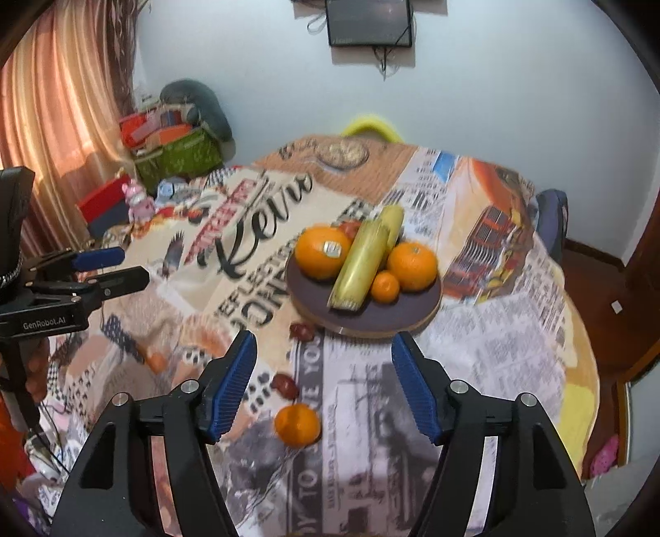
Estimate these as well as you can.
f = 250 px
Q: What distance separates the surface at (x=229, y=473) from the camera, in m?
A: 0.155
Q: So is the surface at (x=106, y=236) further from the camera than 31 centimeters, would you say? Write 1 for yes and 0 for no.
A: 1
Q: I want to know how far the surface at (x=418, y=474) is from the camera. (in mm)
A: 155
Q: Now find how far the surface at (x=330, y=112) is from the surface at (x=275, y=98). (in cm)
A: 33.6
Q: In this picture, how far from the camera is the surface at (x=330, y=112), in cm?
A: 117.4
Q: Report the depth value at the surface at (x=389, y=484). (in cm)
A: 15.3
